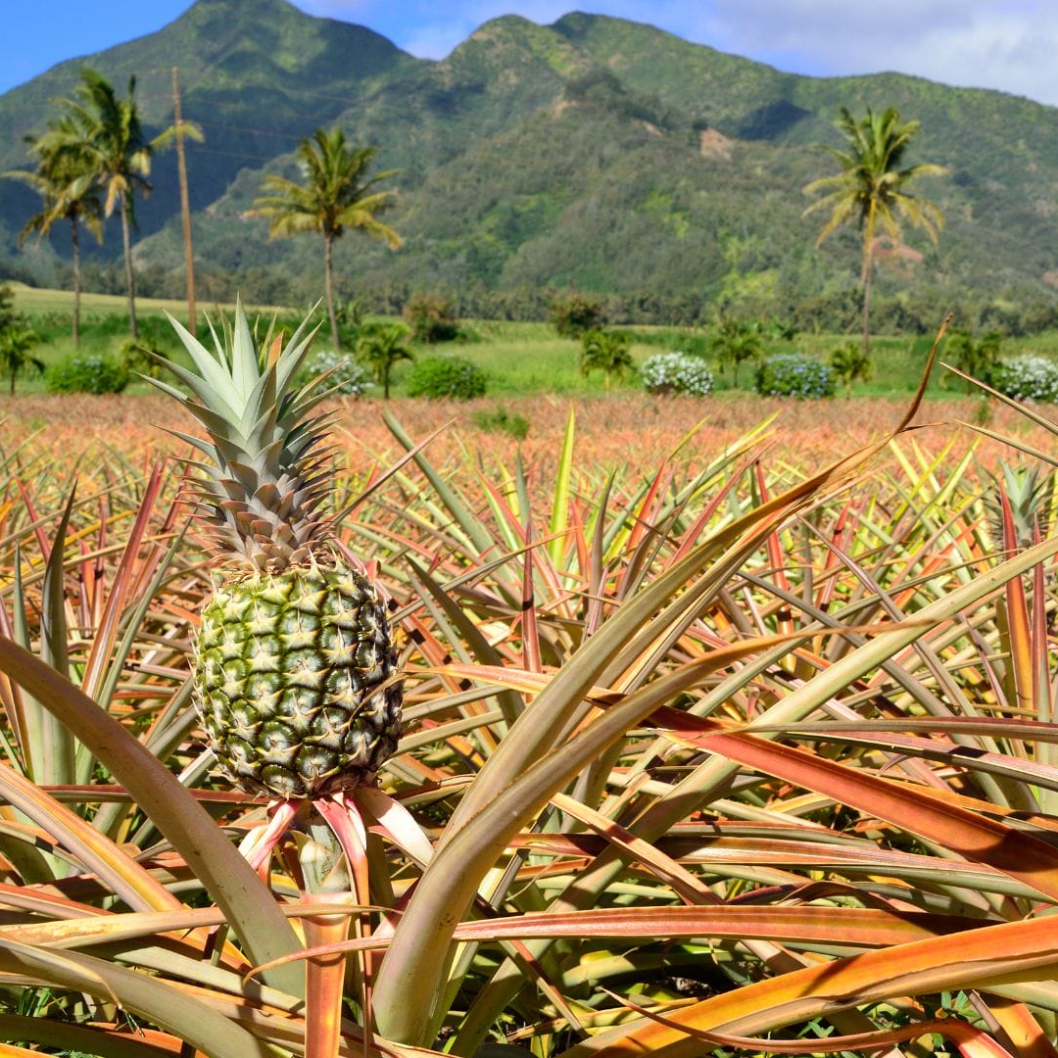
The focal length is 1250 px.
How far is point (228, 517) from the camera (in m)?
0.761
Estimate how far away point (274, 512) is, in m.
0.758
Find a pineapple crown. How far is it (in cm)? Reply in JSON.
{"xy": [257, 443], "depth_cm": 75.3}
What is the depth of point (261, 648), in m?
0.748
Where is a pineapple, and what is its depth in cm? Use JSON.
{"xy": [281, 580], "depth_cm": 75.2}
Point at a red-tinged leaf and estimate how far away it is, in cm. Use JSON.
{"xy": [691, 927], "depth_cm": 73.1}
